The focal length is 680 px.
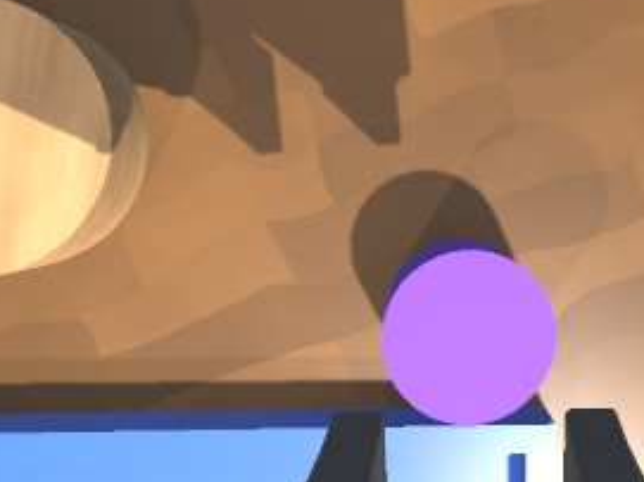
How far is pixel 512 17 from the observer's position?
17.5 centimetres

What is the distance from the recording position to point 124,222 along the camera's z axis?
193 millimetres

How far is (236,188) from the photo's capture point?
0.619ft

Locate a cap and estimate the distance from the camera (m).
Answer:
(466, 333), 0.154 m

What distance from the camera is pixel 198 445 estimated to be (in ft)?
0.593

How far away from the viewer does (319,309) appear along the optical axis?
0.189 metres

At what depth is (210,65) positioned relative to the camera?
0.187 m
